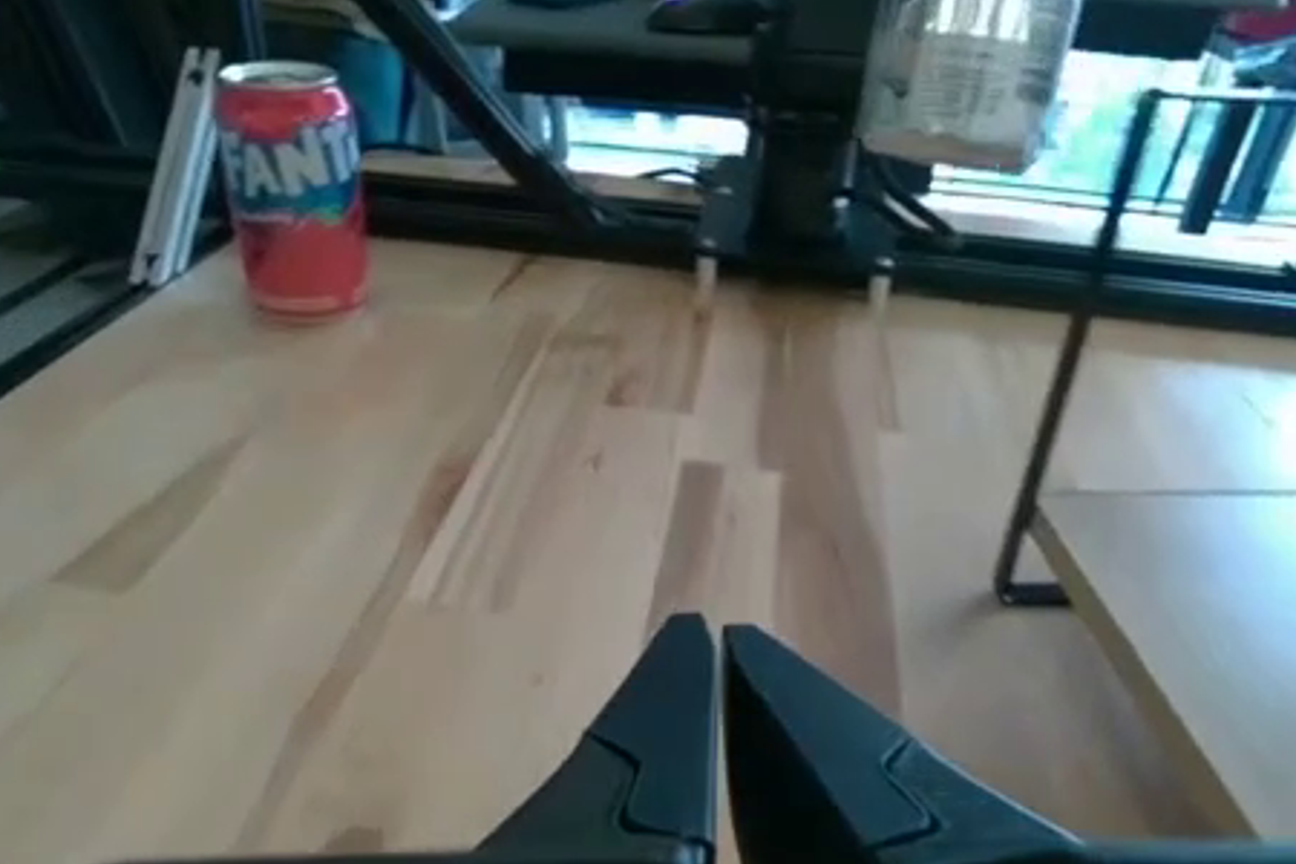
longest extent of the red Fanta can ... 12.2 cm
the red Fanta can distance to camera ... 44.0 cm
the red Fanta can grip opening ... 6.4 cm
